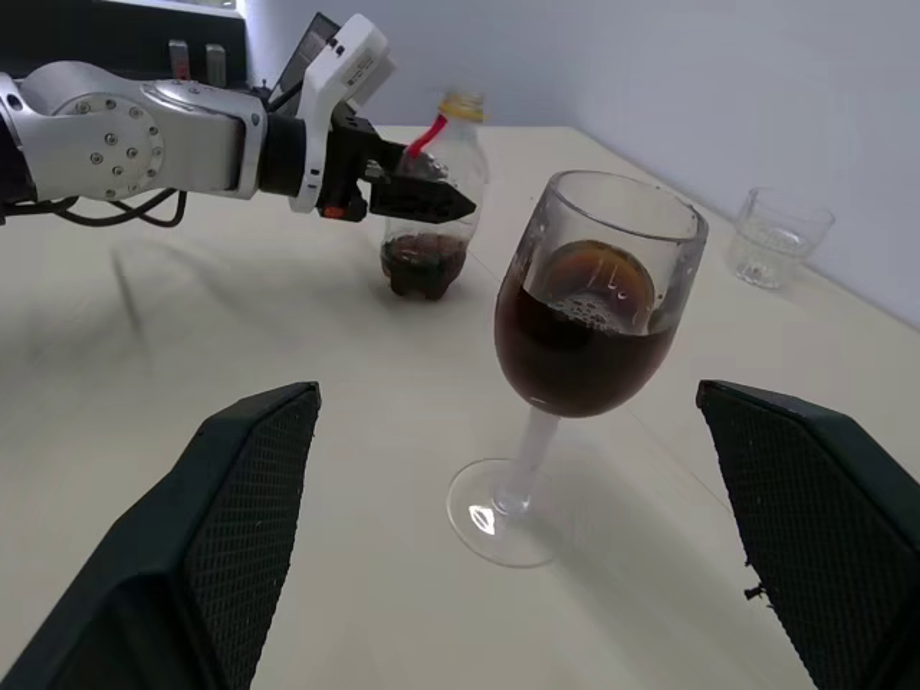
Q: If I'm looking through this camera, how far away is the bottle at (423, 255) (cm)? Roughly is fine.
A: The depth is 42 centimeters.
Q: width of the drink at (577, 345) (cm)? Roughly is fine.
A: 7 centimeters or so.
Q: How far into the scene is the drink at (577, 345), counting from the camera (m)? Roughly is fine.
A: Approximately 0.21 meters.
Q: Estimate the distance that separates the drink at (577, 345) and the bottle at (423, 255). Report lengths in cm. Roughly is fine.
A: Around 23 centimeters.
